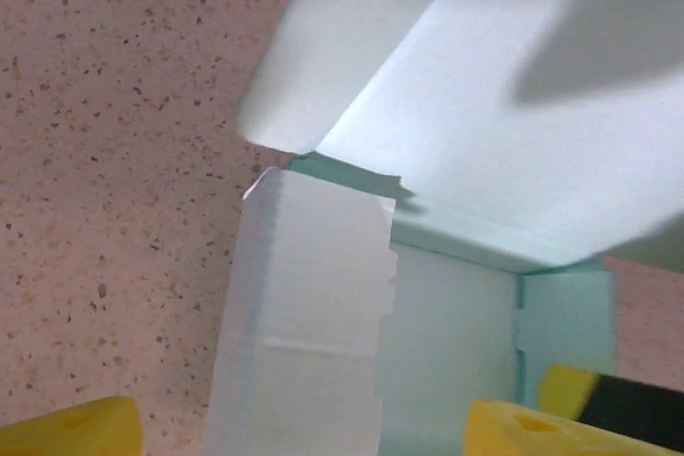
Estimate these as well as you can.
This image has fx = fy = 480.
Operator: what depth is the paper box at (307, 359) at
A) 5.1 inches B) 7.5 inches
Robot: A) 5.1 inches
